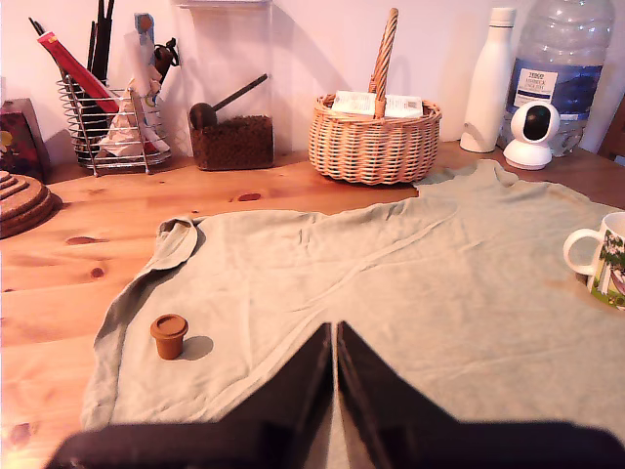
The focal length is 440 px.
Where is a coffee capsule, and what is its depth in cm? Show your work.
Position in the image: (169, 334)
Edge pixels: (169, 314), (169, 360)
Apparent span = 360 − 314 = 46 px
Actual span ≈ 3.9 cm
Depth = focal length × actual span / apparent span = 440 × 3.9 / 46 = 37.3 cm
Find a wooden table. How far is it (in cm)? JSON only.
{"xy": [58, 282], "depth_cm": 48.2}
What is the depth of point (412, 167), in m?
0.716
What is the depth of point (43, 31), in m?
0.669
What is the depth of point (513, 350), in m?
0.406
